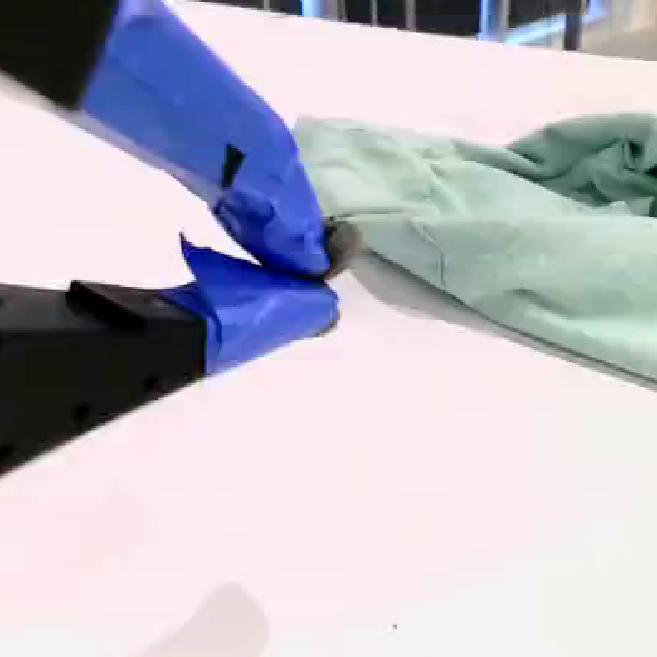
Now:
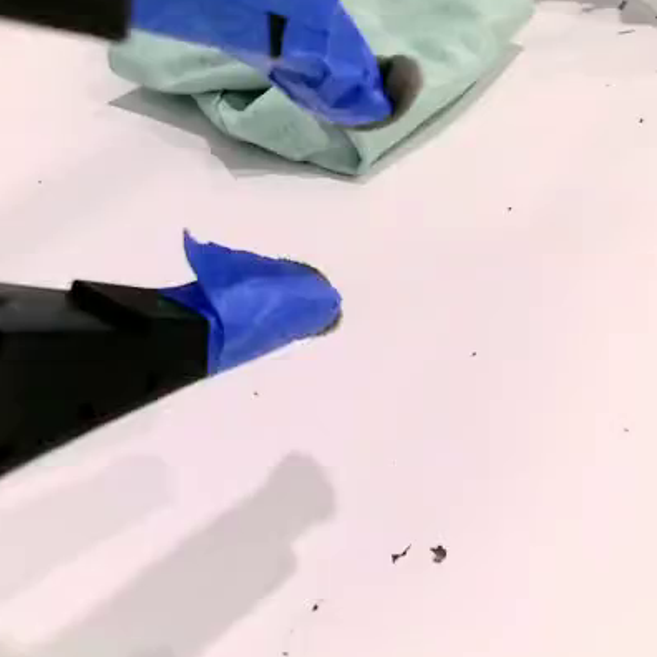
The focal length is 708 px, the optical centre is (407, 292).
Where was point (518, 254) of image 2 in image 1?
out of view
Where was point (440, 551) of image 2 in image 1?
out of view
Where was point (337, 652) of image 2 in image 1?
out of view
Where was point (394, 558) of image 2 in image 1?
out of view
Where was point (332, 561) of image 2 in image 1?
out of view
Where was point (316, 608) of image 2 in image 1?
out of view
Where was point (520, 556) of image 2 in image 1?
out of view
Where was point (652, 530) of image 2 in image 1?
out of view
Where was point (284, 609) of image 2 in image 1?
out of view
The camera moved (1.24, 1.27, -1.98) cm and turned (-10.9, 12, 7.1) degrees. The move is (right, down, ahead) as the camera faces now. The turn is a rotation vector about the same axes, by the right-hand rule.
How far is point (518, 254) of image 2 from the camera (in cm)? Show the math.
In image 1: out of view, so can't triangulate
Estimated depth ~ 22.6 cm
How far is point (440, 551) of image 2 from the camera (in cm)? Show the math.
In image 1: out of view, so can't triangulate
Estimated depth ~ 15.1 cm
